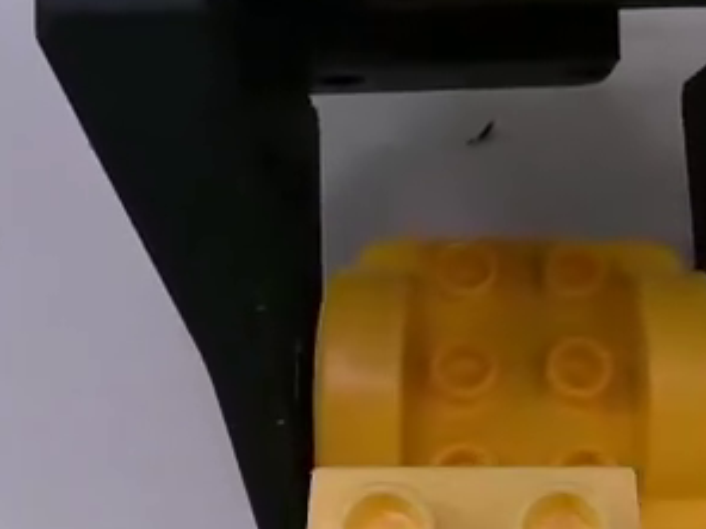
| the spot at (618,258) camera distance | 11.9 cm. |
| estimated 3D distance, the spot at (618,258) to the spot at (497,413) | 2.6 cm. |
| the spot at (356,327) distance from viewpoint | 11.3 cm. |
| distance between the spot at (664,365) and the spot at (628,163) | 7.3 cm. |
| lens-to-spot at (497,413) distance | 11.1 cm. |
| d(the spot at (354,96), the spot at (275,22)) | 7.4 cm. |
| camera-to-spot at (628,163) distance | 17.4 cm. |
